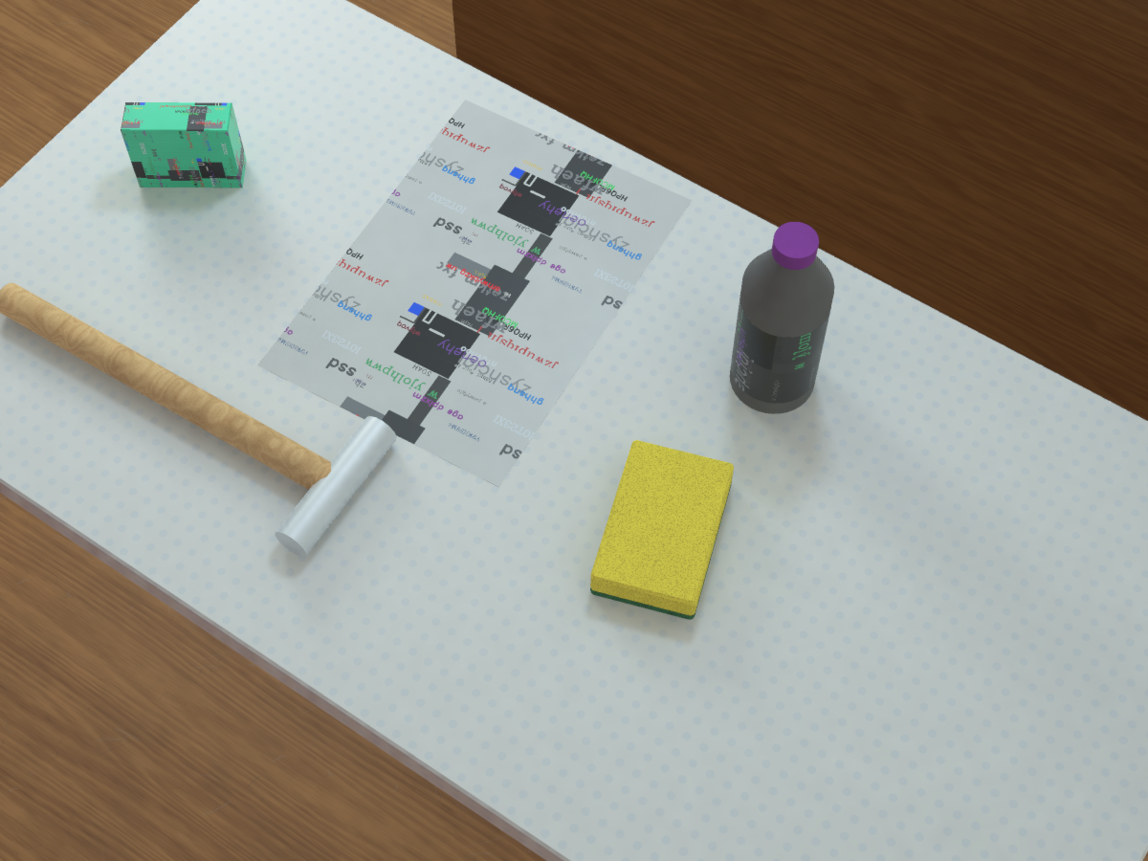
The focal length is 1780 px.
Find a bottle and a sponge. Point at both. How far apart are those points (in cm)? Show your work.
Bottle: pixel (782, 322), depth ≈ 120.7 cm
Sponge: pixel (662, 529), depth ≈ 123.1 cm
Gap across the image ≈ 16.2 cm
Depth gap = 123.1 - 120.7 = 2.4 cm
Distance = √(gap across the image² + depth gap²) = √(16.2² + 2.4²) = 16.4 cm
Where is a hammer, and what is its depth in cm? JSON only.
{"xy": [218, 418], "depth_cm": 128.0}
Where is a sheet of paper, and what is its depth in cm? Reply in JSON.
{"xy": [477, 290], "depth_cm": 136.5}
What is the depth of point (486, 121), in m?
1.451
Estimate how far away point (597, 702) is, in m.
1.195
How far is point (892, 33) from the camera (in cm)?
157.1
